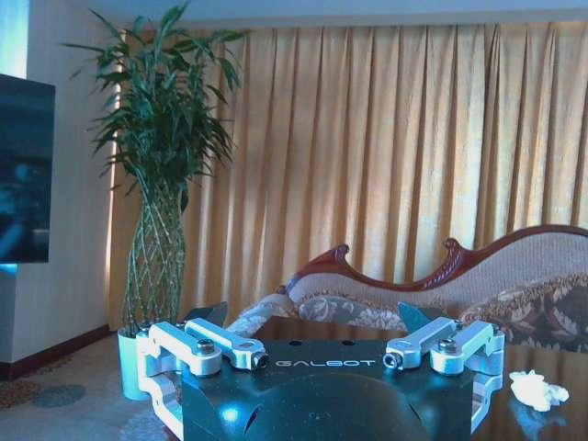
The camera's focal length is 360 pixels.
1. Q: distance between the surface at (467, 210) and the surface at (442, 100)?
0.74 m
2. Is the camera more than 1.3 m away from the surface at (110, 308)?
yes
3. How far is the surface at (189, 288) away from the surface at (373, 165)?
1.61 m
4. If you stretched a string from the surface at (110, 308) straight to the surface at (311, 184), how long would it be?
1.83 m
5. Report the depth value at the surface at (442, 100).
2.37 m
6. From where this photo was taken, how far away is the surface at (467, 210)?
2.32 m
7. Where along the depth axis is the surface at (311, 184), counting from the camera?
2.56 m
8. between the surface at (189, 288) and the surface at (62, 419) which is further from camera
the surface at (189, 288)
